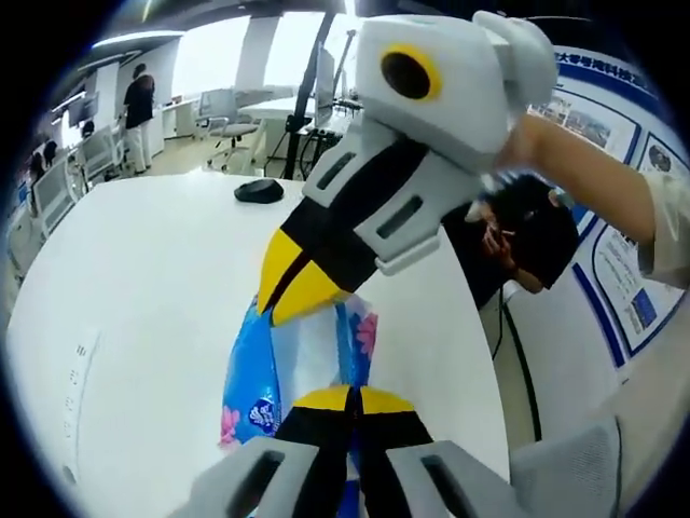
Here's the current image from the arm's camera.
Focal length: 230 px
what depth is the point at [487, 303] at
About 0.879 meters from the camera.
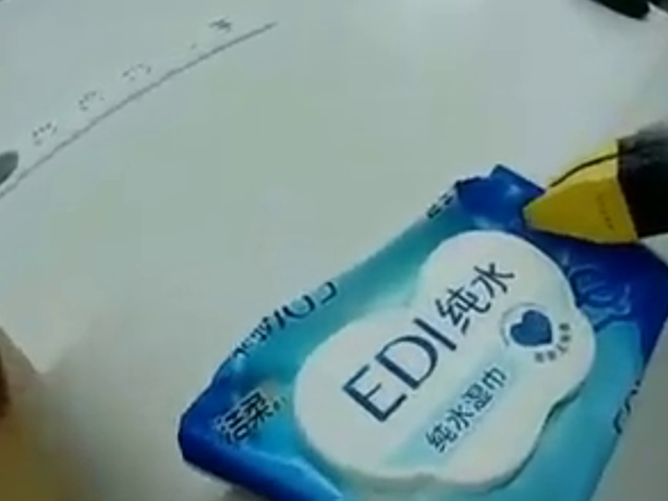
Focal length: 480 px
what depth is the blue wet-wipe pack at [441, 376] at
About 0.141 meters from the camera.
